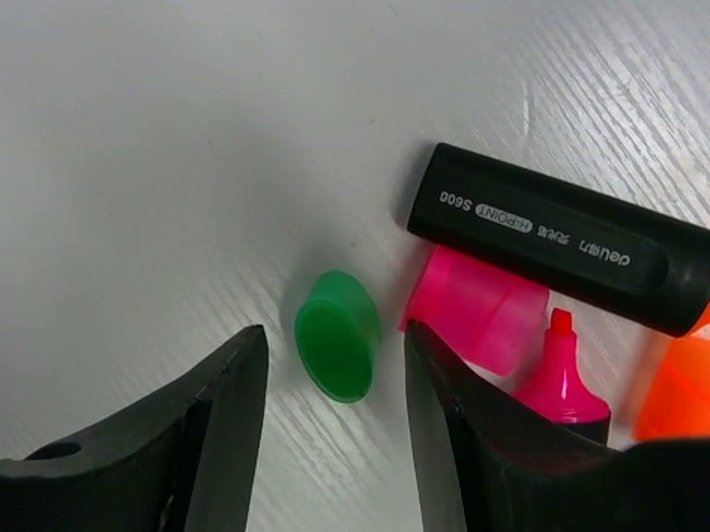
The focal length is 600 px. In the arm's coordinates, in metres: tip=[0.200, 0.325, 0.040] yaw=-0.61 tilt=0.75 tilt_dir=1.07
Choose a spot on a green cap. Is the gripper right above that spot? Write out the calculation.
Green cap: pixel (338, 329)
Spot straight below the gripper: (334, 336)
Error right in the image ≈ 0.001 m
Error up in the image ≈ 0.003 m
Image right, in the arm's axes = (cos(yaw), sin(yaw)) = (cos(-0.61), sin(-0.61)) = (0.820, -0.573)
Image up, in the arm's axes = (-sin(yaw), cos(yaw)) = (0.573, 0.820)
Move = error right * image right + error up * image up = 0.001 * (0.820, -0.573) + 0.003 * (0.573, 0.820) = (0.003, 0.002) m
Goal = tip + move = (0.200, 0.325) + (0.003, 0.002) = (0.203, 0.327) m
Distance to move = sqrt(0.003^2 + 0.002^2) = 0.004 m
Lined up (within 0.02 m)? 0.004 < 0.02, so yes
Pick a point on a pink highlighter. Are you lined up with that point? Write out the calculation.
Pink highlighter: pixel (554, 391)
Spot straight below the gripper: (334, 336)
Error right in the image ≈ 0.055 m
Error up in the image ≈ -0.014 m
Image right, in the arm's axes = (cos(yaw), sin(yaw)) = (cos(-0.61), sin(-0.61)) = (0.820, -0.573)
Image up, in the arm's axes = (-sin(yaw), cos(yaw)) = (0.573, 0.820)
Move = error right * image right + error up * image up = 0.055 * (0.820, -0.573) + (-0.014) * (0.573, 0.820) = (0.037, -0.043) m
Goal = tip + move = (0.200, 0.325) + (0.037, -0.043) = (0.237, 0.282) m
Distance to move = sqrt(0.037^2 + (-0.043)^2) = 0.057 m
Lined up (within 0.02 m)? 0.057 >= 0.02, so no
